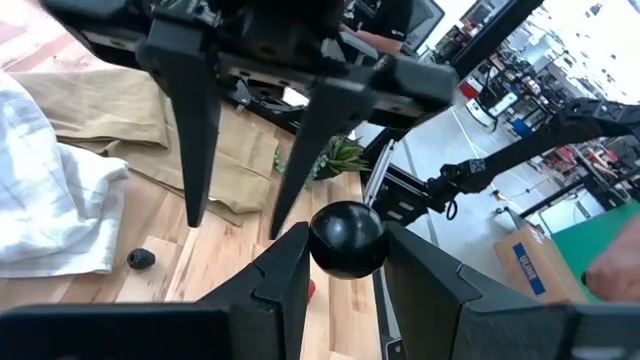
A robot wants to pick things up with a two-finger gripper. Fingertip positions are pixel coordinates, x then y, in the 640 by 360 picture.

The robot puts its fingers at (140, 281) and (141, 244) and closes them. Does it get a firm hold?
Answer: Yes

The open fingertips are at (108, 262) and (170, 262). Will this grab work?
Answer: No

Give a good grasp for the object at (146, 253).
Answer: [[136, 277], [144, 247]]

